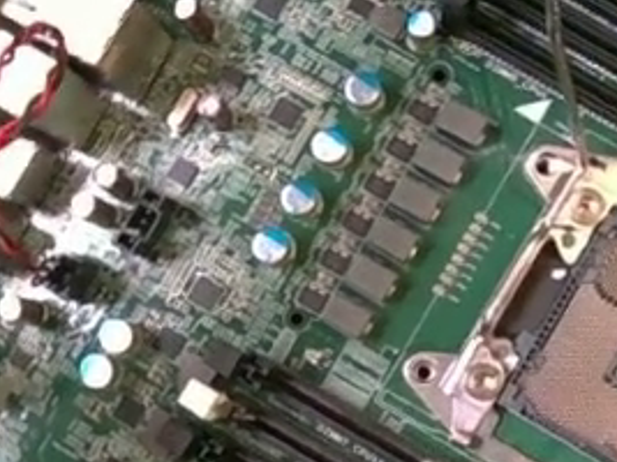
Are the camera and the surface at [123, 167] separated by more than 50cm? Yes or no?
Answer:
No.
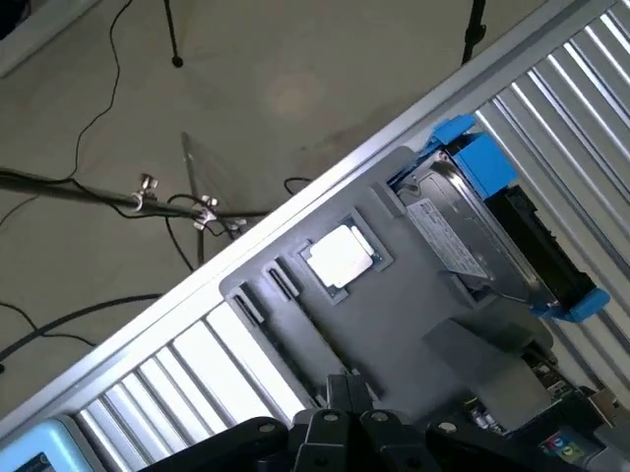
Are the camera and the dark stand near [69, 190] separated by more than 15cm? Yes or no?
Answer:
Yes.
